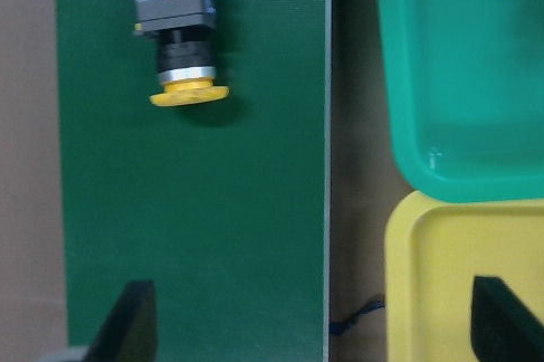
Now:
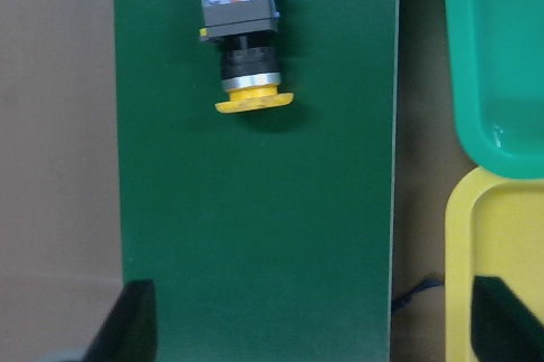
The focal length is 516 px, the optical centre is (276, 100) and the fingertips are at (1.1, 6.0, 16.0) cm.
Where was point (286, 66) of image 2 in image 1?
[223, 61]
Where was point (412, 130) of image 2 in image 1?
[354, 152]
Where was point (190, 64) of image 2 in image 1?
[127, 59]
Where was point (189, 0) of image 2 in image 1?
out of view
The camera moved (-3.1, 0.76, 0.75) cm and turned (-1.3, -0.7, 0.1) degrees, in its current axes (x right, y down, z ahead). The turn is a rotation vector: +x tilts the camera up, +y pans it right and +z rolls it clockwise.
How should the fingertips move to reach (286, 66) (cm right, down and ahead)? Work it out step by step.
Same point in image 1: (223, 61)
Lens distortion: small
Without the rotation = (223, 61) rotated by (1.3, 0.7, -0.1) degrees = (229, 49)
Disparity in x = 229 - 286 = -57 px
Pixels from centre = 229 - 276 = -47 px
Depth = (focal length · move right - pixels from centre · move ahead) / disparity = (516 · (-3.1) - (-47) · 0.75) / (-57) = (-1599.6 - (-35.25)) / (-57) = -1564.35 / (-57) = 27.4 cm
Right of the camera = (x - centre x) · depth / focal length = (286 - 276) · 27.4 / 516 = 0.5 cm
Down from the camera = (y - centre y) · depth / focal length = (66 - 100) · 27.4 / 516 = -1.8 cm
Offset = (right, down, depth) - fingertips = (0.5, -1.8, 27.4) - (1.1, 6.0, 16.0) = (-0.6, -7.8, 11.4) cm
Between the fingers? no
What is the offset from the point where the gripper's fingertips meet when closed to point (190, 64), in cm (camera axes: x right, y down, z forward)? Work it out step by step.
Same point in image 1: (127, 59)
Lens distortion: small
Without the rotation = (127, 59) rotated by (1.3, 0.7, -0.1) degrees = (133, 48)
Disparity in x = 133 - 190 = -57 px
Pixels from centre = 133 - 276 = -143 px
Depth = (focal length · move right - pixels from centre · move ahead) / disparity = (516 · (-3.1) - (-143) · 0.75) / (-57) = (-1599.6 - (-107.25)) / (-57) = -1492.35 / (-57) = 26.2 cm
Right of the camera = (x - centre x) · depth / focal length = (190 - 276) · 26.2 / 516 = -4.4 cm
Down from the camera = (y - centre y) · depth / focal length = (64 - 100) · 26.2 / 516 = -1.8 cm
Offset = (right, down, depth) - fingertips = (-4.4, -1.8, 26.2) - (1.1, 6.0, 16.0) = (-5.5, -7.8, 10.2) cm
Between the fingers? no
